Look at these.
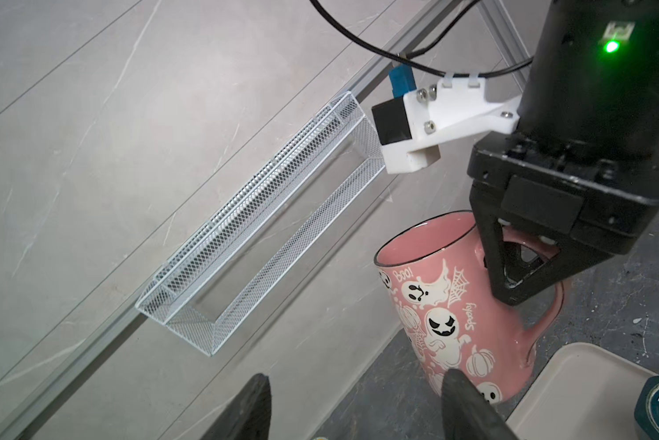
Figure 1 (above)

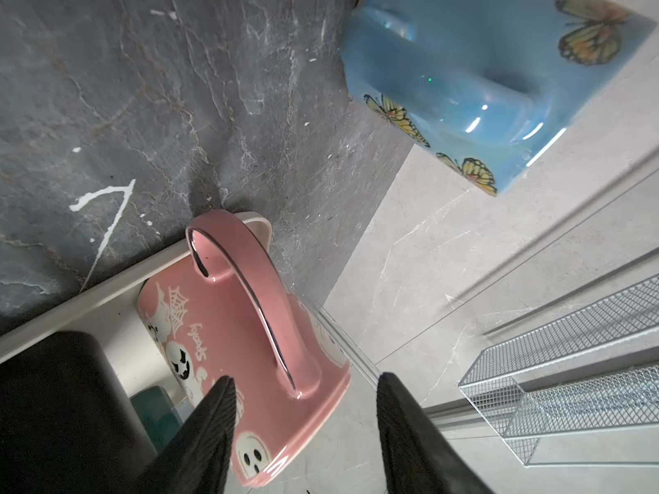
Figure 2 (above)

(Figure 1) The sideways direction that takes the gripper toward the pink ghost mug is right.
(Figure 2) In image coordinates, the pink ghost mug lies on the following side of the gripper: left.
